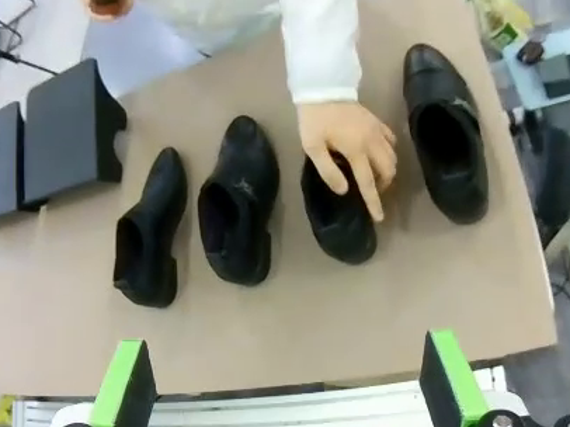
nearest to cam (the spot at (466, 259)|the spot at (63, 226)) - The spot at (466, 259)
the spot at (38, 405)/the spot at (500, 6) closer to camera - The spot at (38, 405)
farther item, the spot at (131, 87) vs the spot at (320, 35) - The spot at (131, 87)
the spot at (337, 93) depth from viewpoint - 58.3cm
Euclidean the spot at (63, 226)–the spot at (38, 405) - 42.4cm
